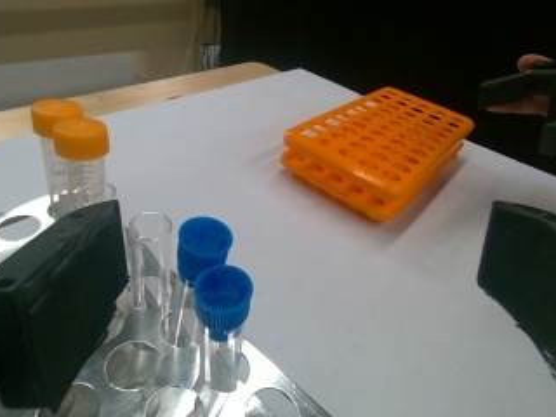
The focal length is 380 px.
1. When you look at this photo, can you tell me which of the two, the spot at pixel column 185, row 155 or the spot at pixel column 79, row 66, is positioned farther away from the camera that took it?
That's the spot at pixel column 79, row 66.
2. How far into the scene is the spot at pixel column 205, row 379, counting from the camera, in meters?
It's roughly 0.130 m from the lens.
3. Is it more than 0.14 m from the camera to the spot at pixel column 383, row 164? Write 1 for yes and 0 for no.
1
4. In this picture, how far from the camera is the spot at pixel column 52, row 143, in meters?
Roughly 0.157 m from the viewpoint.
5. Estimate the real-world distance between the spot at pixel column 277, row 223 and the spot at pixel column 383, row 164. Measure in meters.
~0.110 m
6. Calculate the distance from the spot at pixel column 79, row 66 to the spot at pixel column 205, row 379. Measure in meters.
Approximately 2.212 m.
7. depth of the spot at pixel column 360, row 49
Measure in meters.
Somewhere near 1.226 m.
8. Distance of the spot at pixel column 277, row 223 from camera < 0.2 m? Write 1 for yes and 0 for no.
0
